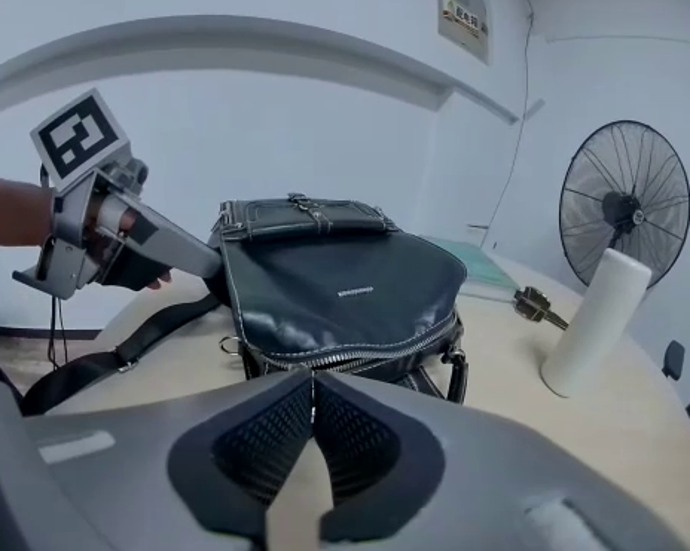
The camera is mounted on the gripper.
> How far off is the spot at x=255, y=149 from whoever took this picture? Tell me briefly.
About 77.7 cm from the camera.
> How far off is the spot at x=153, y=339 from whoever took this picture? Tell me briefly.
About 19.3 cm from the camera.
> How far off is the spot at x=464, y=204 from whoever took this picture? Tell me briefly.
About 127.3 cm from the camera.
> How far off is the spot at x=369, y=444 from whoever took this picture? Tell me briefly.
About 7.0 cm from the camera.
